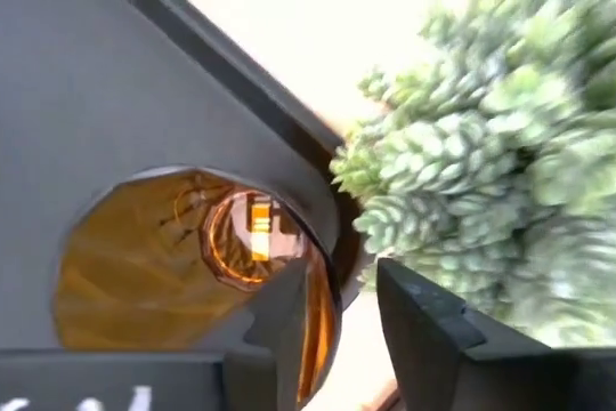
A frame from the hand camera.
Aligning the TCP with the green plant seen at (x=568, y=190) requires a shift to the right.
Aligning the fingers with the green plant seen at (x=568, y=190), as seen in the wrist camera, takes a vertical move of 30 millimetres up.
